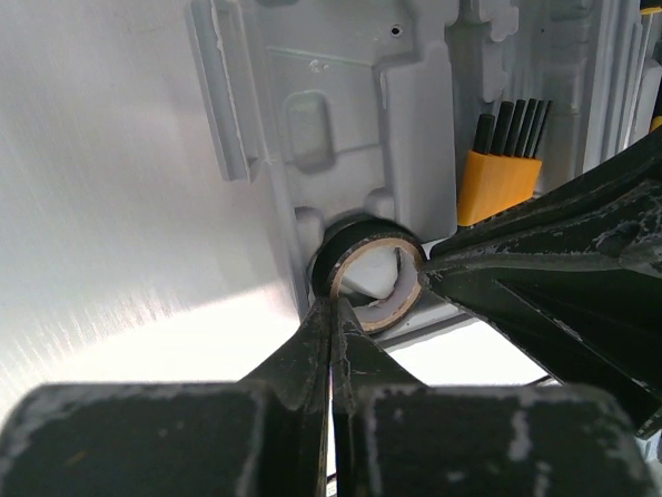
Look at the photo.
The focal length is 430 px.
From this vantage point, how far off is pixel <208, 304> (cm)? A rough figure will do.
16 centimetres
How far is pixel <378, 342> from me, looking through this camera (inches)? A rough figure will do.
7 inches
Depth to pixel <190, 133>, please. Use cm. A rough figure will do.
13 centimetres
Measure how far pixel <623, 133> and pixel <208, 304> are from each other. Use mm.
172 millimetres
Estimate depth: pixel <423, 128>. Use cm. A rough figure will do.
14 centimetres
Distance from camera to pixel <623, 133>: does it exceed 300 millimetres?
nope
